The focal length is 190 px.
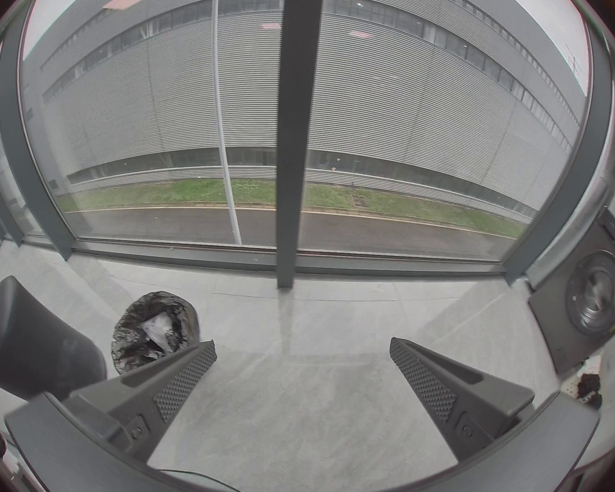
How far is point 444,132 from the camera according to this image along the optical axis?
0.45 meters

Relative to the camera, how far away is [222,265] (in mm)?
750

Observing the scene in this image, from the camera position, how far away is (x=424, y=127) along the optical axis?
1.463ft

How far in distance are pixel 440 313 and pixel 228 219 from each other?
99.8 centimetres

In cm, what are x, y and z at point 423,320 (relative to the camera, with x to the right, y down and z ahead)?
(49.2, 31.0, 68.5)

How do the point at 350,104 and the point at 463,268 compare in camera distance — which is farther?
the point at 463,268

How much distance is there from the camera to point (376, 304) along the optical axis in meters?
0.73

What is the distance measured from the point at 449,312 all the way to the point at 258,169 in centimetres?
99.2

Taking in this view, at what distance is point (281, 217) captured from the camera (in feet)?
1.61

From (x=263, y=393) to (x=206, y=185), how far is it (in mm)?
708

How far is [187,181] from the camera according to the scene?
1.848 ft

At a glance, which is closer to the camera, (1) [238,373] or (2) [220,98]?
(2) [220,98]

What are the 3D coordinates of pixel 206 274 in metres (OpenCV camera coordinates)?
(-0.438, 0.122, 0.735)

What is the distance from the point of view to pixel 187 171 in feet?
1.76

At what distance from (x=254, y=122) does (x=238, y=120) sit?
0.05 metres

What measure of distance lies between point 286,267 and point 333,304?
0.25 metres

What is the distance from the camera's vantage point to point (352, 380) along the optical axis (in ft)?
1.68

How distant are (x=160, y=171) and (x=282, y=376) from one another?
80.9 centimetres

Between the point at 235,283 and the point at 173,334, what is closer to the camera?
the point at 173,334

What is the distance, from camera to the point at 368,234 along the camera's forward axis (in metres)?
0.76

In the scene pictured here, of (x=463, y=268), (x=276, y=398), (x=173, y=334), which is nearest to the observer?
(x=173, y=334)

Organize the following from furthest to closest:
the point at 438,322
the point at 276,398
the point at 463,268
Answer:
the point at 463,268, the point at 438,322, the point at 276,398

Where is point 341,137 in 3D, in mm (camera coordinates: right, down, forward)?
(96, -305, 477)
